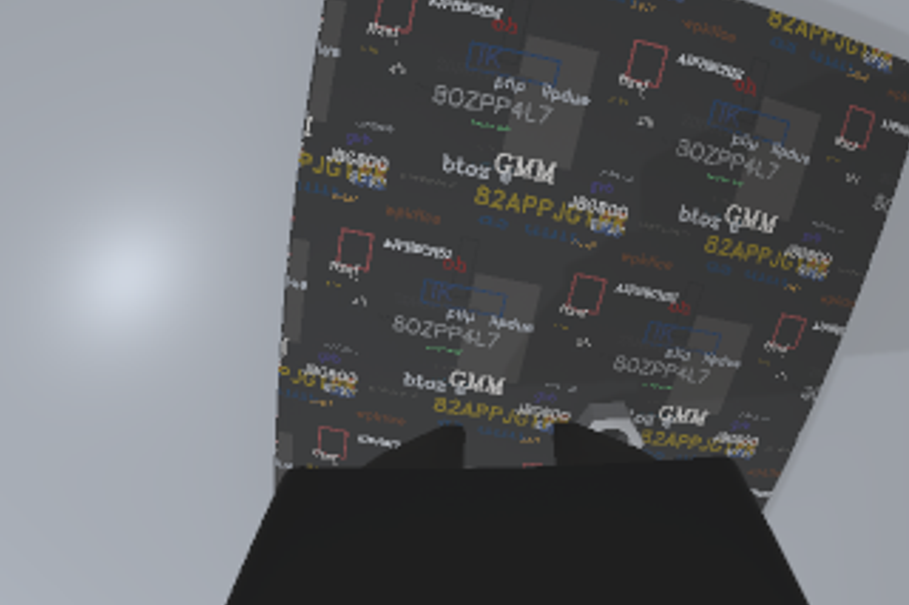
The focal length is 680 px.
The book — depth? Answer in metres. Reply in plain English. Looking through the camera, the book is about 0.158 m away.
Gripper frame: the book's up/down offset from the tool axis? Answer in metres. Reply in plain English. Measured in the wrist cam image, the book's vertical distance from the end effector's aim line is 0.051 m up.
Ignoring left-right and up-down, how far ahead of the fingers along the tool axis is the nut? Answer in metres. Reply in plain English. Projected onto the approach axis, the distance from the fingertips to the nut comes to 0.009 m.
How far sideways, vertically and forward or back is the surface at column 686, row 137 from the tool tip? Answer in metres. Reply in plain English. To bring the fingertips to the surface at column 686, row 137, the gripper must move 0.042 m right, 0.068 m up and 0.015 m forward.
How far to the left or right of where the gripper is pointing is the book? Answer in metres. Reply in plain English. The side-to-side move that centers the gripper on the book is 0.015 m right.
